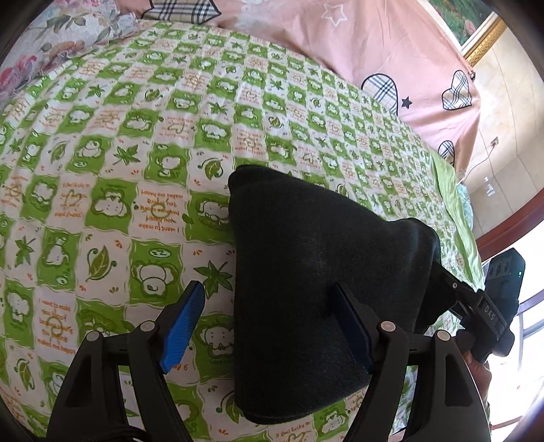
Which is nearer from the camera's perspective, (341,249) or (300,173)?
(341,249)

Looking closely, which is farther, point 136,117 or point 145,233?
point 136,117

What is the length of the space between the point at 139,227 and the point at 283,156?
0.170m

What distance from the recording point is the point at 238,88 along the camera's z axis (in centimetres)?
24.1

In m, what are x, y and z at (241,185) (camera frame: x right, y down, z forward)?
(-0.017, -0.027, 0.131)

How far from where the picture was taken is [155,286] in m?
0.118

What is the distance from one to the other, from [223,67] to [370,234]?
0.296 meters

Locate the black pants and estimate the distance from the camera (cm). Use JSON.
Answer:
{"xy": [306, 289], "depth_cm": 10.4}

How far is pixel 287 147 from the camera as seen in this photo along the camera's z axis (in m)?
0.240

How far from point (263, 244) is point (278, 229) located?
12mm

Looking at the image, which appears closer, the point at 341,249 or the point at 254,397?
the point at 254,397

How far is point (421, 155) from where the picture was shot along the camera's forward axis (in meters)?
0.476

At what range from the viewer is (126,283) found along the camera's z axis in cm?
10.9

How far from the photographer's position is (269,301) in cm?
10.3

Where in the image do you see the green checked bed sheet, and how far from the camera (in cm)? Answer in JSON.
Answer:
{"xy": [119, 153], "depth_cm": 14.1}

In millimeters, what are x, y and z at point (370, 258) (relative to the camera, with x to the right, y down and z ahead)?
(69, 20, 126)

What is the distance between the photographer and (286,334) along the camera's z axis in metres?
0.095

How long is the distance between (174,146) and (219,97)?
4.14 inches

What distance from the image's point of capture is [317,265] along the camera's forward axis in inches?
4.35
